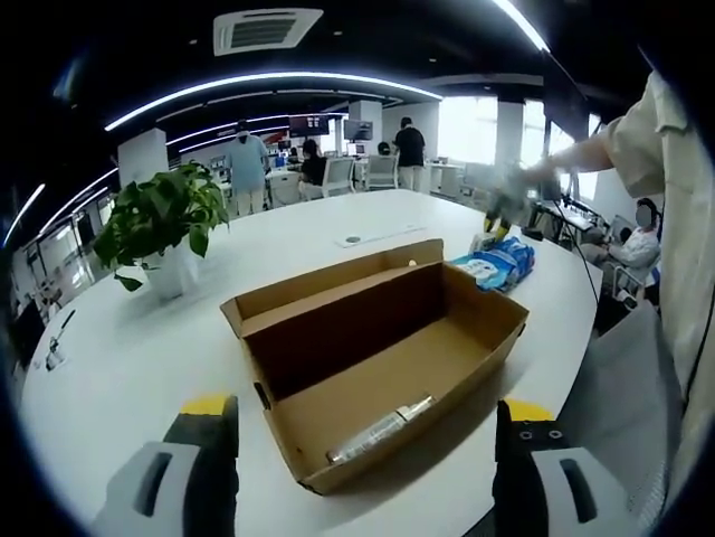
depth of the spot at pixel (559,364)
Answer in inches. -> 10.5 inches
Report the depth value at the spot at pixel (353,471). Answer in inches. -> 6.1 inches
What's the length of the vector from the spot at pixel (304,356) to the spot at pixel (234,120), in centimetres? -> 653.4 centimetres
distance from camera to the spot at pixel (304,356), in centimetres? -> 25.8 centimetres
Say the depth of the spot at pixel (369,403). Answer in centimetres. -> 24.5 centimetres
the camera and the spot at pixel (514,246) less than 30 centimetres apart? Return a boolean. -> false
